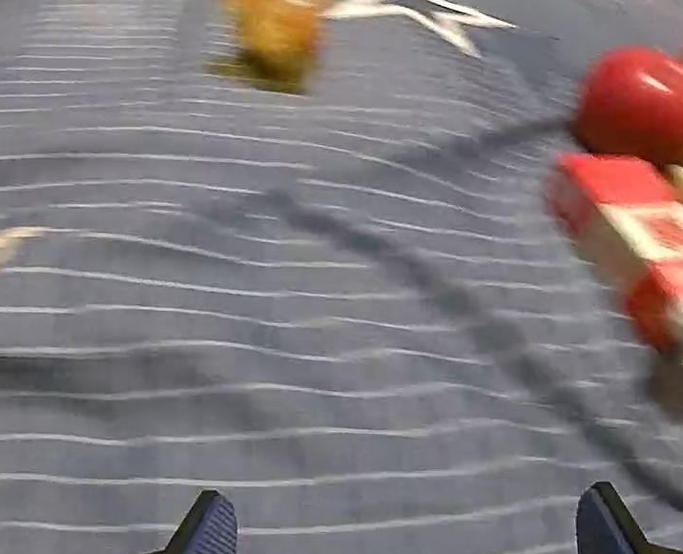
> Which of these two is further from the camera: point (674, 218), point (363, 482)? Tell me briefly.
Of the pair point (674, 218) and point (363, 482), the one farther out is point (674, 218).
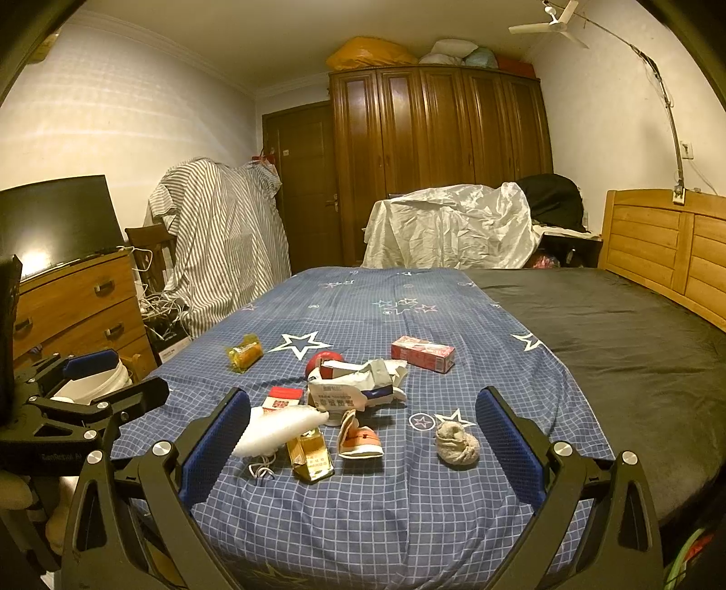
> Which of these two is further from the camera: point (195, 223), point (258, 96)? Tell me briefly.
Of the pair point (195, 223) and point (258, 96), the one farther out is point (258, 96).
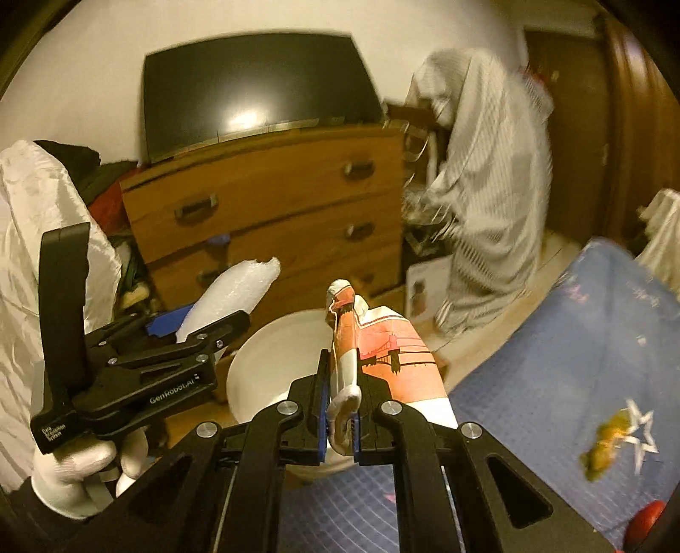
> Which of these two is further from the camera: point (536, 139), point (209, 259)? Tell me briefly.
Of the pair point (536, 139) and point (209, 259), the one farther out is point (536, 139).
